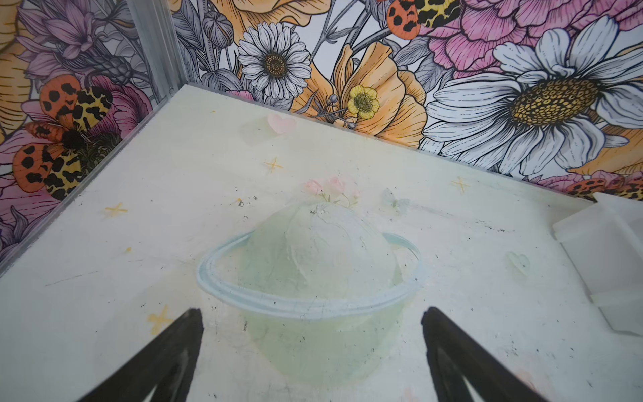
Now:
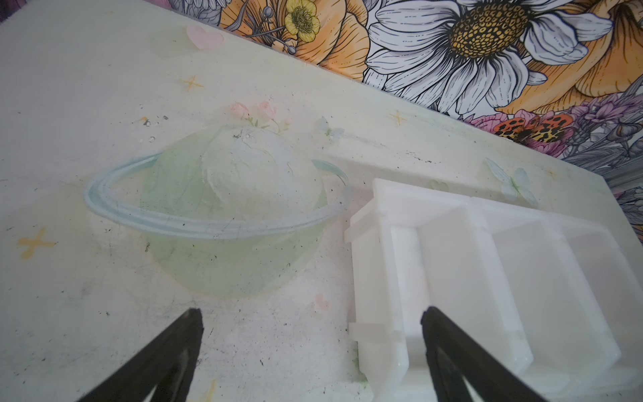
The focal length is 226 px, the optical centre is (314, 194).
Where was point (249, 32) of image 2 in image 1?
[315, 114]
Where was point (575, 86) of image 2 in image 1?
out of view
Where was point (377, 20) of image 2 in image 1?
[435, 99]
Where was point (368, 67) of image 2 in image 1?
[424, 137]
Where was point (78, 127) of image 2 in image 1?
[191, 211]
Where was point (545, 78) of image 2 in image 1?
[626, 141]
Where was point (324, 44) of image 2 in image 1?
[382, 119]
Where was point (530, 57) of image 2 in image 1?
[606, 123]
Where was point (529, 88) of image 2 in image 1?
[607, 150]
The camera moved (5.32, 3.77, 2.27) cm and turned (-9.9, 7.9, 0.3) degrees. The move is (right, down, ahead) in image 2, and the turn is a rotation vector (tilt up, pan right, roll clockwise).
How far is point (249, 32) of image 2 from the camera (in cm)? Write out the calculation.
In image 1: (315, 114)
Lens distortion: small, but non-square pixels can throw off triangulation
Depth: about 38.7 cm
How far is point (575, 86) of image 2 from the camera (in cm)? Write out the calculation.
In image 1: out of view, so can't triangulate
Depth: about 40.0 cm
